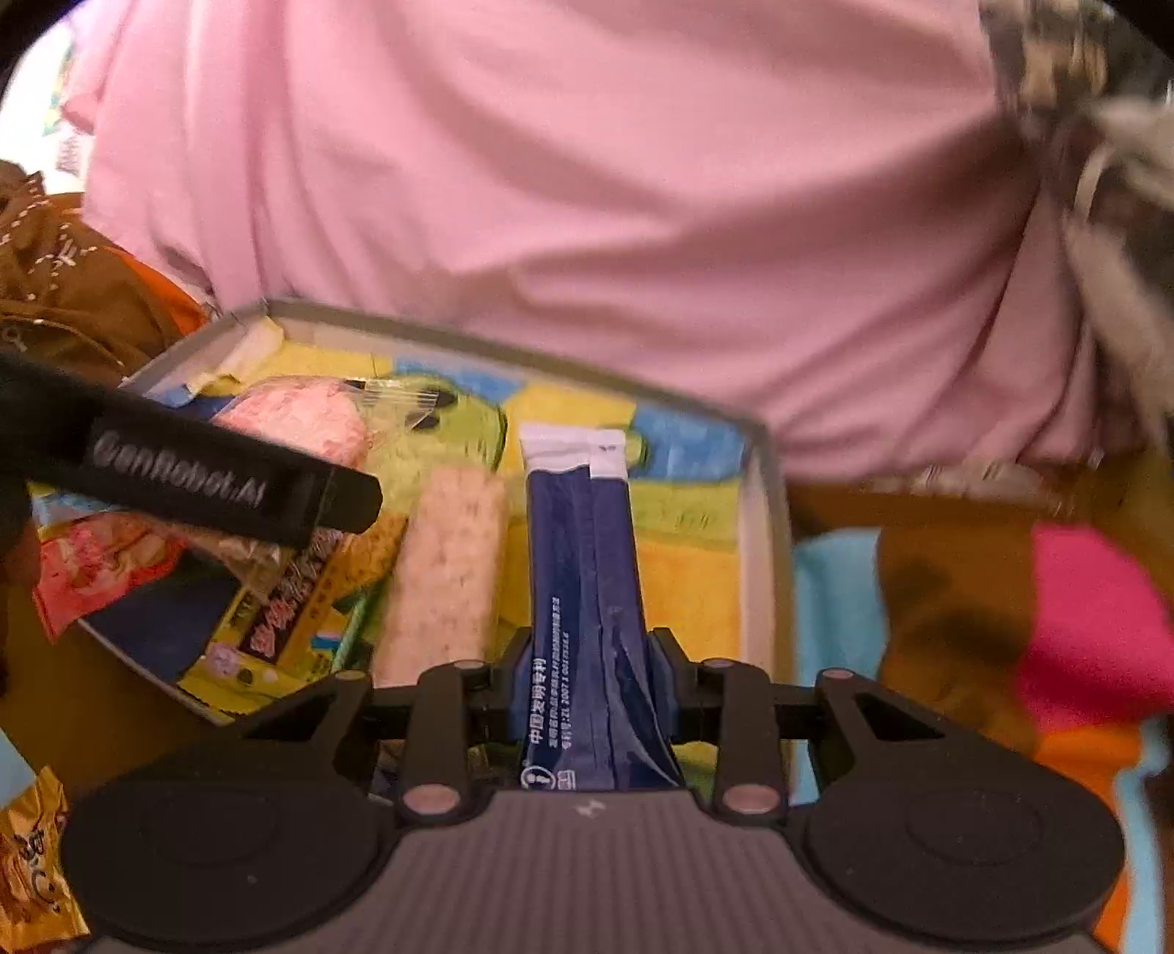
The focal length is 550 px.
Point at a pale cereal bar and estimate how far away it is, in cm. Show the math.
Location: (448, 566)
Edges: (394, 567), (496, 590)
Apparent size = sqrt((496 - 394)**2 + (590 - 567)**2) = 105 px
Actual size ~ 3.5 cm
Depth = focal length * actual size / apparent size = 550 * 3.5 / 105 = 18.3 cm
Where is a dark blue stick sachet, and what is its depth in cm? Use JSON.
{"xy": [584, 580], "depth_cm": 14.0}
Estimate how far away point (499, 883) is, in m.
0.043
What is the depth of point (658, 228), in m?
0.273
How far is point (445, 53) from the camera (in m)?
0.246
